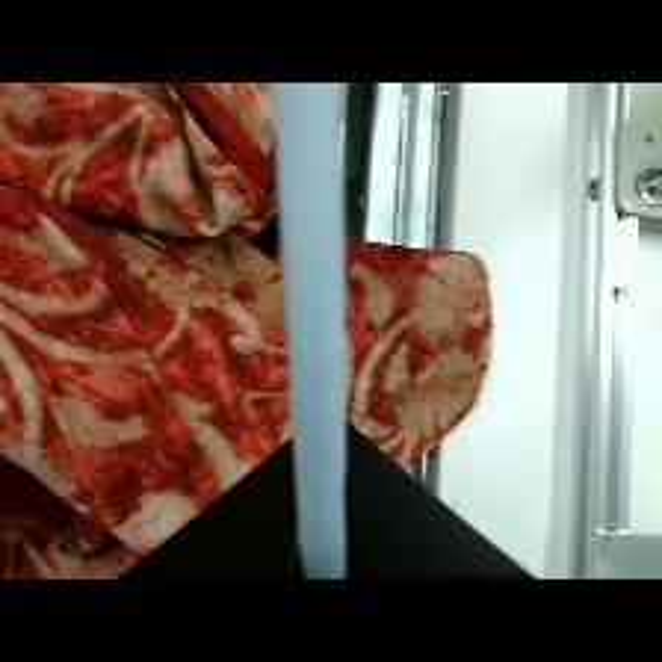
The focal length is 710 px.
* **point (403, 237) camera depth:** 341mm.
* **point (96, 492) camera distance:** 219mm.
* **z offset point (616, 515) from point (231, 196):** 104mm.
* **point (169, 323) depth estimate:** 246mm.
